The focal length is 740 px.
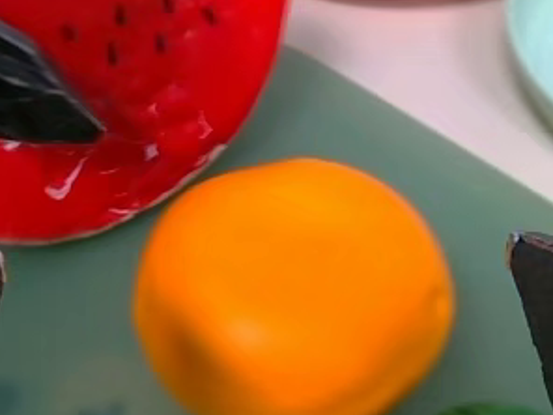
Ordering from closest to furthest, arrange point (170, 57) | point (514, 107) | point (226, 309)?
1. point (226, 309)
2. point (170, 57)
3. point (514, 107)

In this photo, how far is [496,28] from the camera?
1.062ft

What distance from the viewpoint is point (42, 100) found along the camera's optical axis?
17.6cm

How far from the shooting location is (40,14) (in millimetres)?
204

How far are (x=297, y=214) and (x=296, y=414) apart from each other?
0.044 meters

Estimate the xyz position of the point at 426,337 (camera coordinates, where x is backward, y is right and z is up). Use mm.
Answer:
(-168, 33, -29)

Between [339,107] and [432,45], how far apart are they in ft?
0.189

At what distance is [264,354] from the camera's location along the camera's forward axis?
15.3cm

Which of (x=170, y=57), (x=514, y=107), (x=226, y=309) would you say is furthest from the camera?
(x=514, y=107)

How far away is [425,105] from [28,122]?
0.161 meters

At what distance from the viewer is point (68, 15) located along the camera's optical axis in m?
0.209

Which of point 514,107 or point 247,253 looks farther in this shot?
point 514,107

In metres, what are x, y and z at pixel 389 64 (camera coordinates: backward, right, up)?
(-0.308, 0.045, 0.058)

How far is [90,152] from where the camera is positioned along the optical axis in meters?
0.222

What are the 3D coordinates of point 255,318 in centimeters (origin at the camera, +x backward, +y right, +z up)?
(-15.5, -0.5, -2.3)

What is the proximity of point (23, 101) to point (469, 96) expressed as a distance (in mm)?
180

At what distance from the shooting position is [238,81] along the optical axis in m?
0.249

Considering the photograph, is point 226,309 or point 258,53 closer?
point 226,309

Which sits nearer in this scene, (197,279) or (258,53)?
(197,279)

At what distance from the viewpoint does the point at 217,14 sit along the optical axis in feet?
0.781

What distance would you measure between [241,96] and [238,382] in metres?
0.124

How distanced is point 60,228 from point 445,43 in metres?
0.182

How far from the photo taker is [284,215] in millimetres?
168
